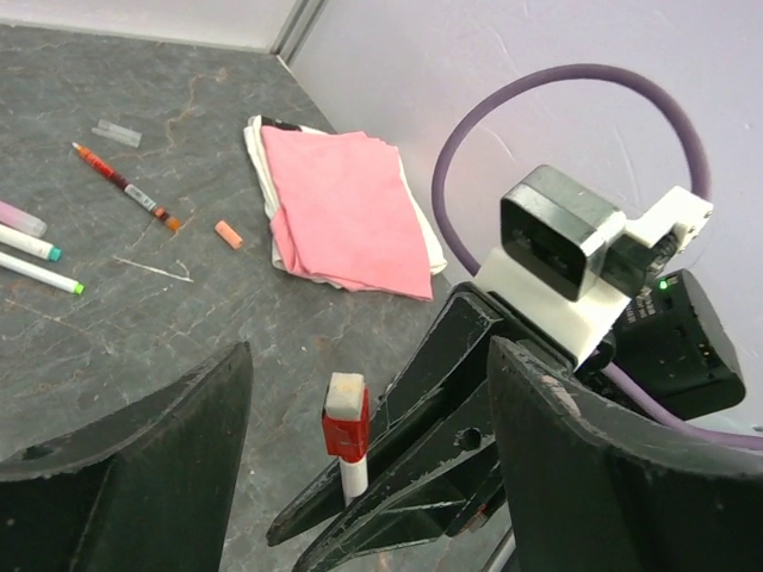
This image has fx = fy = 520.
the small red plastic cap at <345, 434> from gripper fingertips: 25 mm
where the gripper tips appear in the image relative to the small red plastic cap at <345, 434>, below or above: above
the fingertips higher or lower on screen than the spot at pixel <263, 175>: lower
